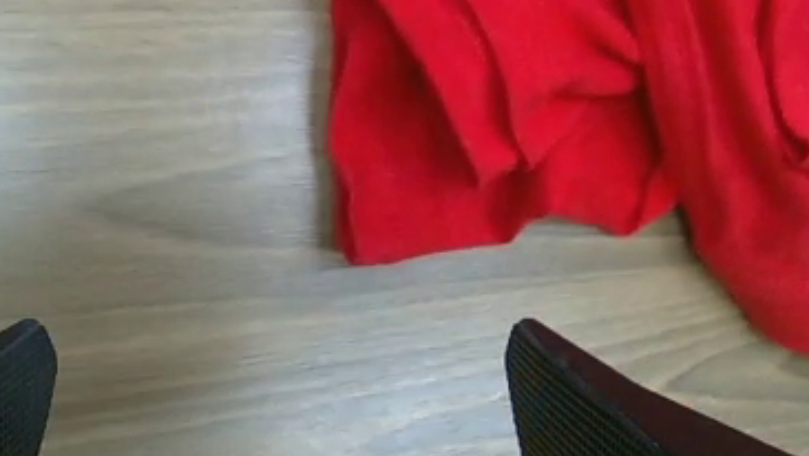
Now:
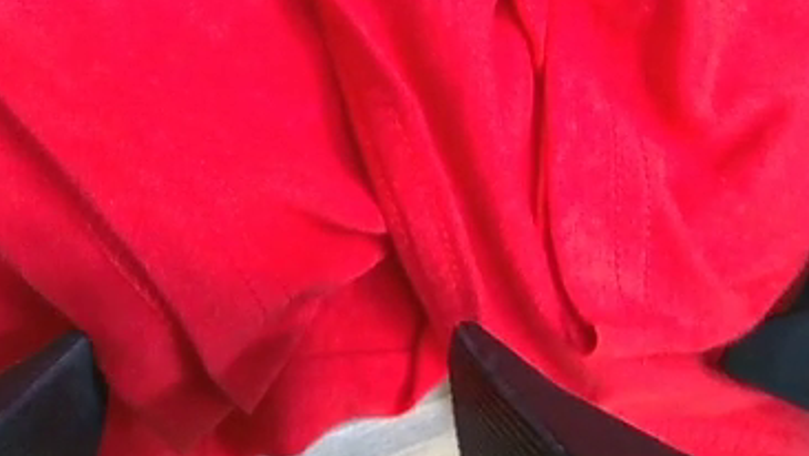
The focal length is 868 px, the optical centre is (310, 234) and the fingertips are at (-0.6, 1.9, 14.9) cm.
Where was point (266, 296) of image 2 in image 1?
[556, 69]
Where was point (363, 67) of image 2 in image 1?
out of view
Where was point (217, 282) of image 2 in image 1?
[526, 47]
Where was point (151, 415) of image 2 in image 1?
[464, 141]
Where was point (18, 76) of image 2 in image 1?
out of view
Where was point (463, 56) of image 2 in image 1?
out of view
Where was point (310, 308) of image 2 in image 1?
[577, 110]
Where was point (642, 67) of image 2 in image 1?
out of view
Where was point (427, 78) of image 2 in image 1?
out of view
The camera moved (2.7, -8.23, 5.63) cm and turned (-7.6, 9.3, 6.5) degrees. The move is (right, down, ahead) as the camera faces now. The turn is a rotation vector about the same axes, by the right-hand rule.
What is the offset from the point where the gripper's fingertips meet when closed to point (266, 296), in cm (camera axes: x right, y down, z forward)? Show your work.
In image 1: (556, 69)
Lens distortion: small
Corrected for the turn = (556, 69) rotated by (7.6, -9.3, -6.5) degrees = (389, -66)
Parallax in y = -66 − 296 = -362 px
Pixels from centre = -66 − 234 = -300 px
Depth = (focal length × move down − pixels from centre × move ahead) / parallax = (868 × (-8.23) − (-300) × 5.63) / (-362) = (-7143.64 − (-1689)) / (-362) = -5454.64 / (-362) = 15.1 cm
Right of the camera = (x − centre x) × depth / focal length = (266 − 310) × 15.1 / 868 = -0.8 cm
Down from the camera = (y − centre y) × depth / focal length = (296 − 234) × 15.1 / 868 = 1.1 cm
Offset = (right, down, depth) − fingertips = (-0.8, 1.1, 15.1) − (-0.6, 1.9, 14.9) = (-0.2, -0.8, 0.2) cm
Between the fingers? maybe
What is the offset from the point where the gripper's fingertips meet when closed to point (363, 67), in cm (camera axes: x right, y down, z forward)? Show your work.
In image 1: out of view, so can't triangulate
Estimated depth ≈ 15.8 cm
Right of the camera = (x − centre x) × depth / focal length = (363 − 310) × 15.8 / 868 = 1.0 cm
Down from the camera = (y − centre y) × depth / focal length = (67 − 234) × 15.8 / 868 = -3.0 cm
Offset = (right, down, depth) − fingertips = (1.0, -3.0, 15.8) − (-0.6, 1.9, 14.9) = (1.6, -4.9, 0.9) cm
Between the fingers? no
